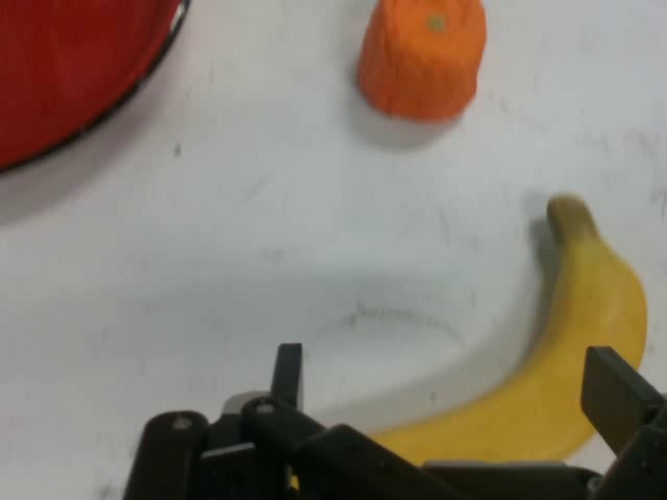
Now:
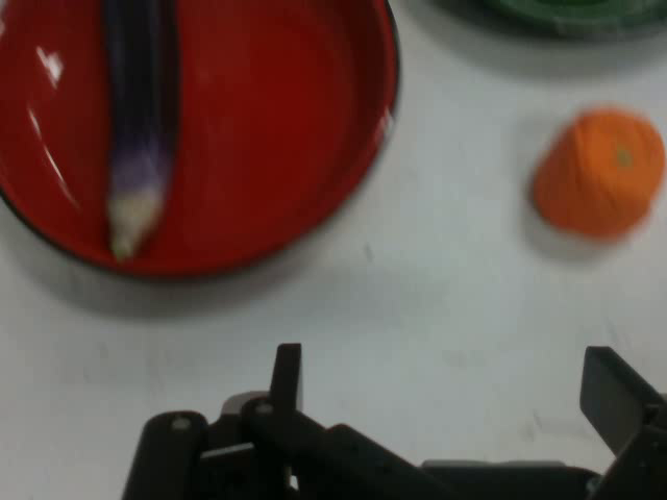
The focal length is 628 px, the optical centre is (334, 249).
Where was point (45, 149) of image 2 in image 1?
out of view
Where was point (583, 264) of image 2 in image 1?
[410, 151]
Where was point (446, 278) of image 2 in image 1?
[264, 173]
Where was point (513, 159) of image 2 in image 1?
[337, 39]
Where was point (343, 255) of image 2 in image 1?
[147, 153]
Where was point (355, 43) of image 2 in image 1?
out of view
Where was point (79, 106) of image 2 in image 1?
out of view
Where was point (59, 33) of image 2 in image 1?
out of view
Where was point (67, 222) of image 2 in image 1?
out of view
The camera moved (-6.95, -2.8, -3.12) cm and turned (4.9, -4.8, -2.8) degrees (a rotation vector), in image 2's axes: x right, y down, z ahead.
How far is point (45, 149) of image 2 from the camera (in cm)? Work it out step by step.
In image 1: out of view, so can't triangulate
Depth ~ 36.7 cm
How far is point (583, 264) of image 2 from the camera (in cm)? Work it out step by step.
In image 1: (410, 151)
Lens distortion: small
With the camera's turn undone = (410, 151) rotated by (-4.9, 4.8, 2.8) degrees = (467, 210)
Parallax in x = 467 - 583 = -116 px
Pixels from centre = 467 - 334 = 133 px
Depth = (focal length * move right - pixels from centre * move ahead) / parallax = (628 * (-6.95) - 133 * (-3.12)) / (-116) = (-4364.6 - (-414.96)) / (-116) = -3949.64 / (-116) = 34.0 cm
